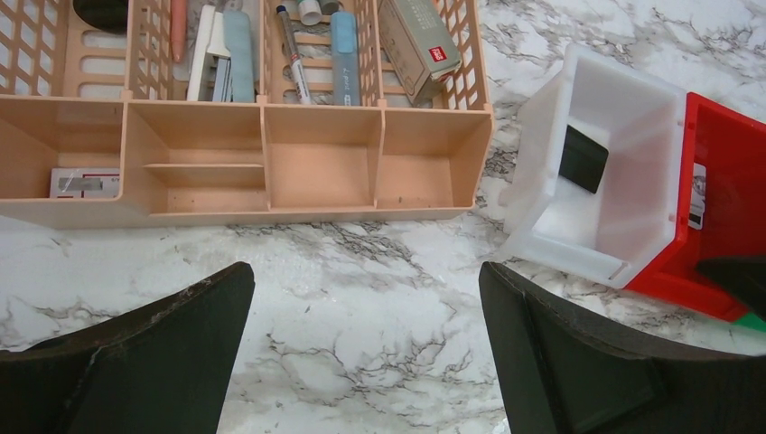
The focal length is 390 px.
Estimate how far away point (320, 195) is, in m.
0.313
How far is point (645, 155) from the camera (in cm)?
34.4
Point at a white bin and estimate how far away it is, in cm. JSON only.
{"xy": [594, 235], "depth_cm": 38.2}
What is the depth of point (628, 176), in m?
0.359
